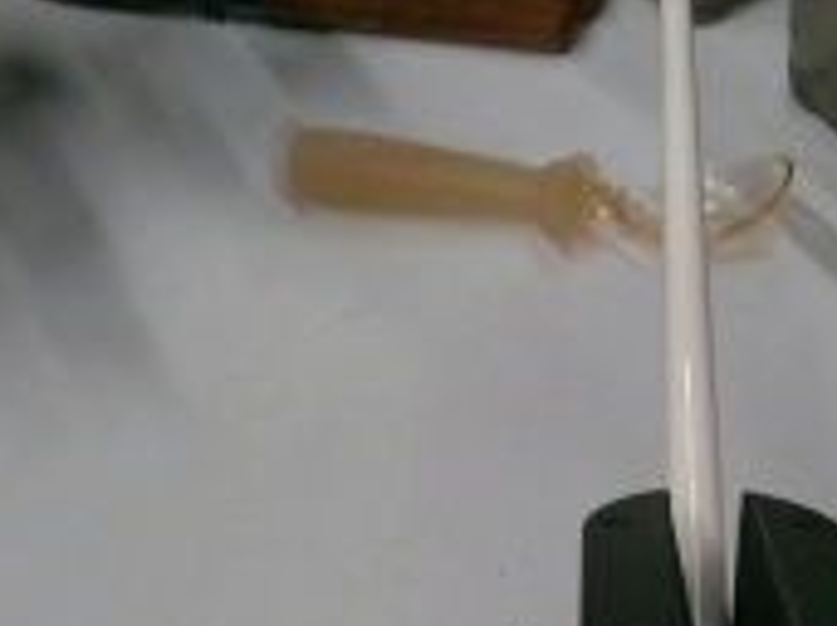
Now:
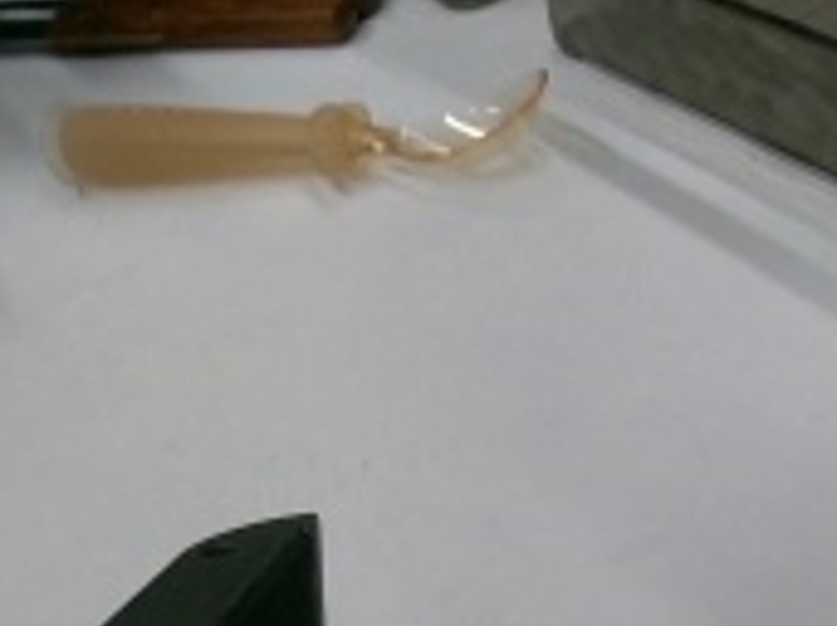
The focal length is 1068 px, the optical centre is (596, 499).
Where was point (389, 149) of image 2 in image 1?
[615, 214]
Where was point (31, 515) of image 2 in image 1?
[271, 598]
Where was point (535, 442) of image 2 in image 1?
hidden
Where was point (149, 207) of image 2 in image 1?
[370, 240]
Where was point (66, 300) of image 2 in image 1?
[292, 344]
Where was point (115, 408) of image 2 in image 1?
[345, 485]
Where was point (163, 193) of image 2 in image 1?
[384, 223]
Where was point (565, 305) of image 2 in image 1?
[791, 437]
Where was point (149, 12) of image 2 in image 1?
out of view
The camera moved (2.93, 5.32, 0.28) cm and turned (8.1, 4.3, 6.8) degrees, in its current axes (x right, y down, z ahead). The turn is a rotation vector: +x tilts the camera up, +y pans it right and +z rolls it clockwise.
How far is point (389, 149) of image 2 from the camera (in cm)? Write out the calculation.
In image 1: (615, 214)
Lens distortion: small
With the camera's turn undone = (615, 214) rotated by (-8.1, -4.3, -6.8) degrees = (511, 375)
Parallax in y = 375 - 149 = 226 px
Pixels from centre = 375 - 499 = -124 px
Depth = (focal length * move down - pixels from centre * move ahead) / parallax = (1068 * 5.32 - (-124) * 0.28) / 226 = (5681.76 - (-34.72)) / 226 = 5716.48 / 226 = 25.3 cm
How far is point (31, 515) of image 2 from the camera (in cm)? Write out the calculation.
In image 1: (271, 598)
Lens distortion: small
With the camera's turn undone = (271, 598) rotated by (-8.1, -4.3, -6.8) degrees = (195, 803)
Parallax in y = 803 - 515 = 288 px
Pixels from centre = 803 - 499 = 304 px
Depth = (focal length * move down - pixels from centre * move ahead) / parallax = (1068 * 5.32 - 304 * 0.28) / 288 = (5681.76 - 85.12) / 288 = 5596.64 / 288 = 19.4 cm
